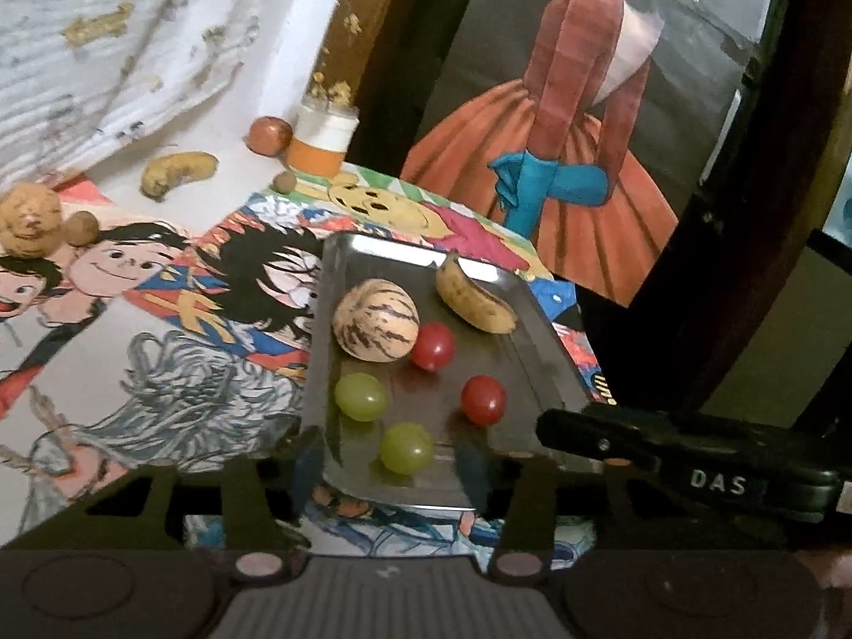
Flicking between left and right images of a stereo camera here, which would appear to jump less: the green grape located at (359, 393) or the banana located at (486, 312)?
The banana.
If I tell someone to run a cable straight from the camera to one object, which needs more cable, the green grape located at (359, 393) or the banana?
The banana.
If held right in front of the wrist camera, which would block more of the view, the striped yellow melon or the green grape located at (359, 393)?
The striped yellow melon.
Which would you need a bigger bag to carry, the green grape located at (359, 393) or the striped yellow melon?
The striped yellow melon.
